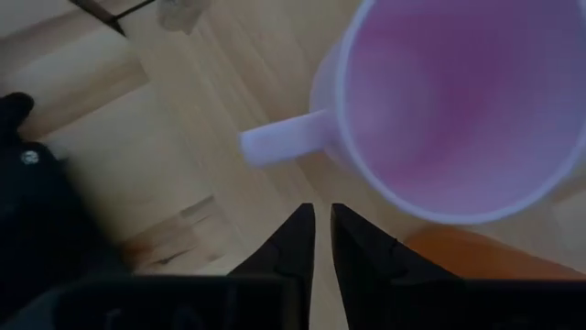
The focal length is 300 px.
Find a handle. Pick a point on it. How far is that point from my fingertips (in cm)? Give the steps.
Where the fingertips would meet: pixel (322, 220), depth: about 11.0 cm
Handle: pixel (296, 137), depth: about 10.2 cm
Ahead = object depth - fingertip depth = 10.2 - 11.0 = -0.8 cm
Right of the fingertips: about -1.0 cm
Down from the fingertips: about -3.0 cm
Straight-line distance = sqrt(ahead^2 + right^2 + down^2) = sqrt((-0.8)^2 + (-1.0)^2 + (-3.0)^2) = 3.3 cm
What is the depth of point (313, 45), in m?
0.174
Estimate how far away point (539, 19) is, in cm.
10.3
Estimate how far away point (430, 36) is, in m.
0.141
